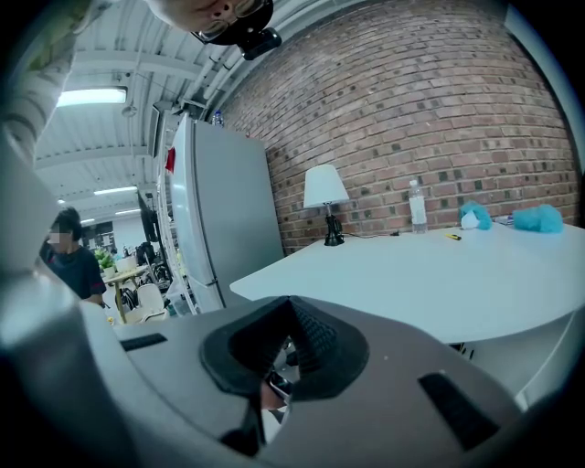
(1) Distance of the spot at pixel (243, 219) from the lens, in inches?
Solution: 28.1 inches from the camera.
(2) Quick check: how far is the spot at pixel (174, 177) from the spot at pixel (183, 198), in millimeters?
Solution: Best guess: 255 millimeters.
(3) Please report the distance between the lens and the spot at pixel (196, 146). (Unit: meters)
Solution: Roughly 0.518 meters from the viewpoint.
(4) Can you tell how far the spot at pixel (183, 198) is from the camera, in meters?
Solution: Somewhere near 0.529 meters.
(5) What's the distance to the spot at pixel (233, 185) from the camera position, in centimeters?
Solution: 67.7 centimeters.
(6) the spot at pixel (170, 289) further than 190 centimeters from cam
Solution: no
